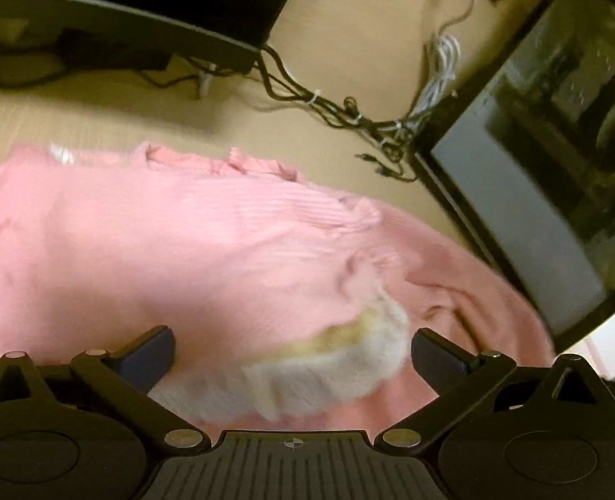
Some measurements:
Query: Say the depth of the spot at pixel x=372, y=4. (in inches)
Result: 15.1 inches
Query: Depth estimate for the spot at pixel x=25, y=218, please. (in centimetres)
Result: 12.7 centimetres
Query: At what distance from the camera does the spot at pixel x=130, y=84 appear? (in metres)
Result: 0.279 metres
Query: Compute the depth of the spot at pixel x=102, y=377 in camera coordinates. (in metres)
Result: 0.076 metres
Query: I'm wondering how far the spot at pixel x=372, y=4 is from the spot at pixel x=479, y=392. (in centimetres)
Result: 46.1 centimetres
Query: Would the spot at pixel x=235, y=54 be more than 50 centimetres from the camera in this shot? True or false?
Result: False
